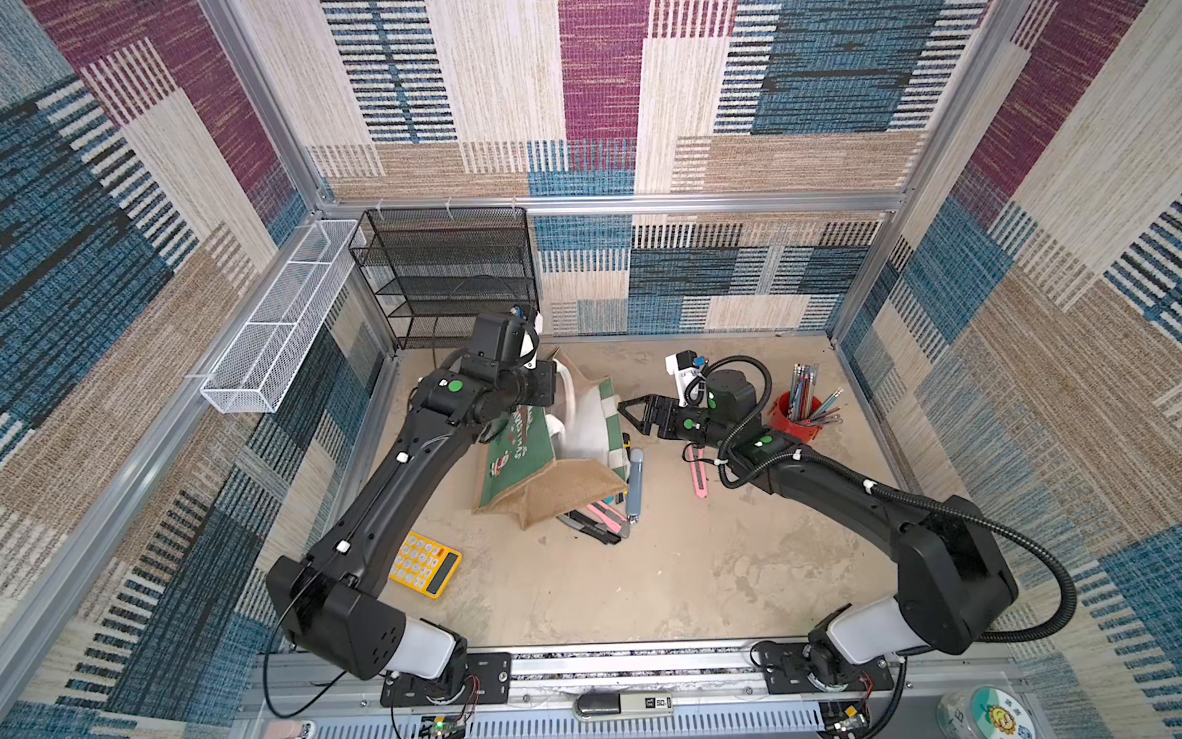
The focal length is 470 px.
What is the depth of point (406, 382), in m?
1.161
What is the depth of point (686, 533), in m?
0.901
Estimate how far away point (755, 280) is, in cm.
115.2
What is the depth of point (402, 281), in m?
1.103
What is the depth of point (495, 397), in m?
0.542
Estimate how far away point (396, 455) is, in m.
0.463
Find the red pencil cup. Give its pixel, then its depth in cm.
(780, 414), 93.5 cm
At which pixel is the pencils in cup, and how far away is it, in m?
(803, 378), 0.948 m
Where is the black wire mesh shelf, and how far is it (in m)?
(426, 280), 1.124 m
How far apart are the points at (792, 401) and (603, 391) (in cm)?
39.1
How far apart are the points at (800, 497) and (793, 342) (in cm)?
75.4
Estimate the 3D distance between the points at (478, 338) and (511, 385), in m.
0.081
